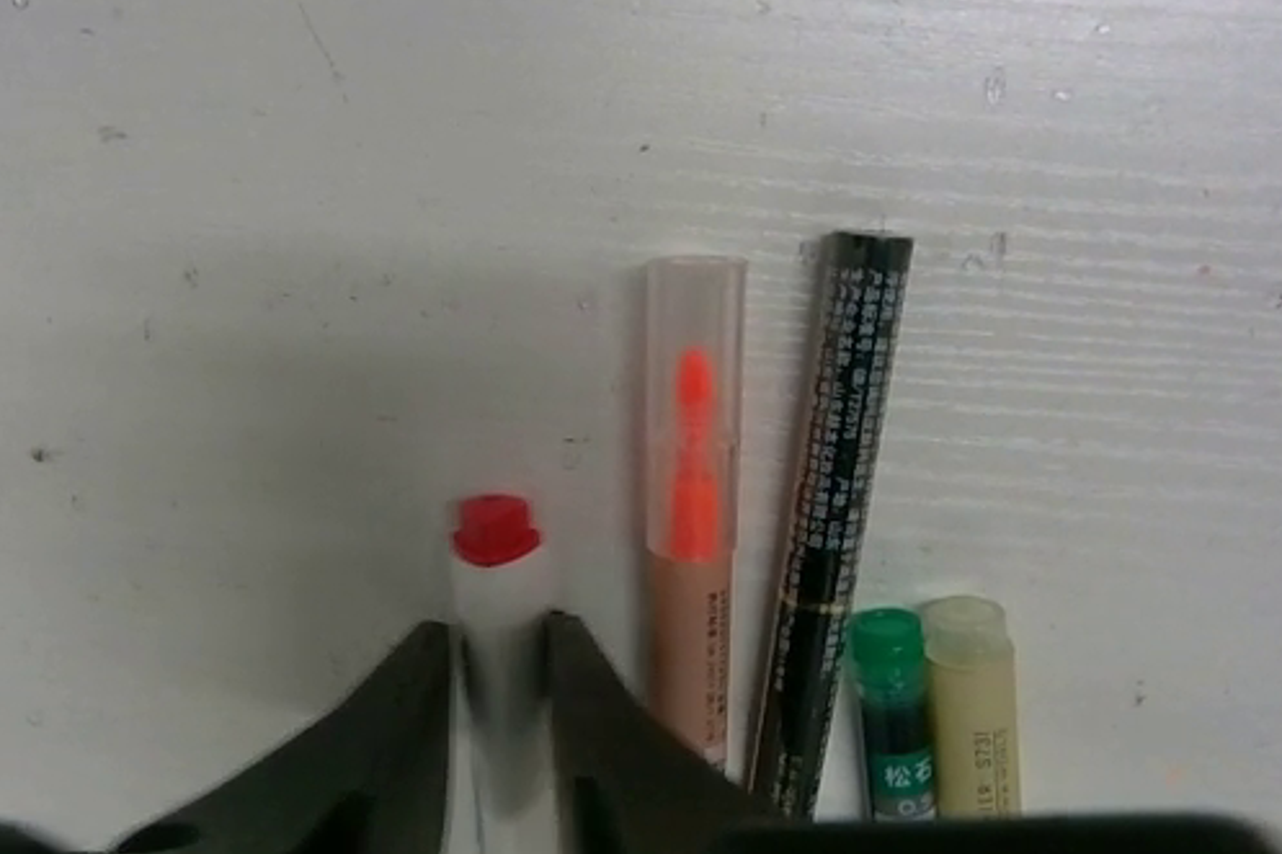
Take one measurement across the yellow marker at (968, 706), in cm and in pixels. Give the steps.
True span ≈ 1.2 cm
Edges: (929, 711), (1014, 702)
Span in pixels = √((1014 − 929)² + (711 − 702)²) = 85 px
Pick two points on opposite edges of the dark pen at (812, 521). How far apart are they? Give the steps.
True span ≈ 1.0 cm
Edges: (782, 517), (861, 530)
Span in pixels = √((861 − 782)² + (530 − 517)²) = 80 px
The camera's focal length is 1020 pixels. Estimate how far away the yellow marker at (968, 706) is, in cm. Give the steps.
Depth = focal length × true span / span in pixels = 1020 × 1.2 / 85 = 14.4 cm
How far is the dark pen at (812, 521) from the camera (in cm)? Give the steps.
Depth = focal length × true span / span in pixels = 1020 × 1.0 / 80 = 12.8 cm
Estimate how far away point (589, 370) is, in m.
0.14
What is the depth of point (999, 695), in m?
0.14
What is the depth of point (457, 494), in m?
0.15
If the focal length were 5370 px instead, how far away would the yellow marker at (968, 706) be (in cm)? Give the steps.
Depth = focal length × true span / span in pixels = 5370 × 1.2 / 85 = 75.8 cm
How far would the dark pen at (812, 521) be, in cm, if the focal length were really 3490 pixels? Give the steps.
Depth = focal length × true span / span in pixels = 3490 × 1.0 / 80 = 43.6 cm
